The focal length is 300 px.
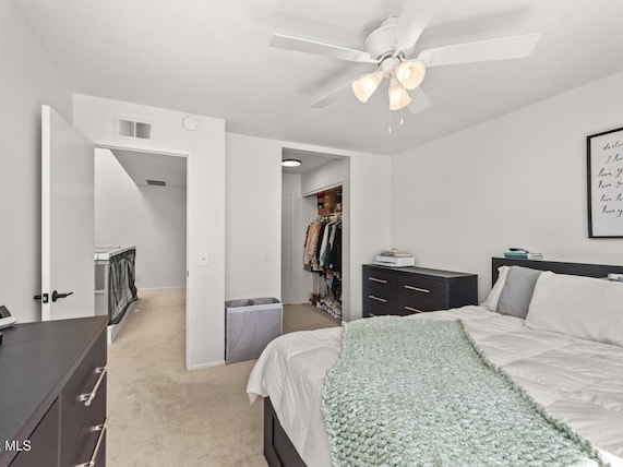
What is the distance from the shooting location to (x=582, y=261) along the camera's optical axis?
2.25 meters

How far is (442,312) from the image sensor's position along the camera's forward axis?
7.25ft

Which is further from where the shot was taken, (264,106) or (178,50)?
(264,106)

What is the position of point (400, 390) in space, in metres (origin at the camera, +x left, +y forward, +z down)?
(-0.30, 1.04, 0.53)

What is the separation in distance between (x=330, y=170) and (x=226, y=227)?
192cm

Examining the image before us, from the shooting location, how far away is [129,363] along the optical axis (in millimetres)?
2807

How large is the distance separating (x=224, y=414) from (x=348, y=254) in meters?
2.39

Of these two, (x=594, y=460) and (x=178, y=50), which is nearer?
(x=594, y=460)

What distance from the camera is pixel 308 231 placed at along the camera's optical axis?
5227mm

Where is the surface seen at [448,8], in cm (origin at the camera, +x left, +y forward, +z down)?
(-65, 147, -107)

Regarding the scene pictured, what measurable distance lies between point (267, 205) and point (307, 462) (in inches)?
104

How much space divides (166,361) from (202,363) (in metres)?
0.40

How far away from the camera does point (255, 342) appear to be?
3026 mm

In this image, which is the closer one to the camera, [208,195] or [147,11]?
[147,11]

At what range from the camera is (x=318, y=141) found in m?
3.53

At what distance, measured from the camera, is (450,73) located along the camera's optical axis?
2072 mm

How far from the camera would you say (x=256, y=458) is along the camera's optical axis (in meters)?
1.67

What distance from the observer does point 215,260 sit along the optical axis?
2.88 m

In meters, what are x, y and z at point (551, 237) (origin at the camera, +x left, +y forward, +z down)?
(-1.88, 2.45, 0.03)

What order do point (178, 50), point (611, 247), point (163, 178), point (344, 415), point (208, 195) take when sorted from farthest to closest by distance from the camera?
1. point (163, 178)
2. point (208, 195)
3. point (611, 247)
4. point (178, 50)
5. point (344, 415)

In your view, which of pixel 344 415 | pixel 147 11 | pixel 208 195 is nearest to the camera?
pixel 344 415

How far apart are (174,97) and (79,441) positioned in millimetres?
2336

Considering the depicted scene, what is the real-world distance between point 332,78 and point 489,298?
79.7 inches
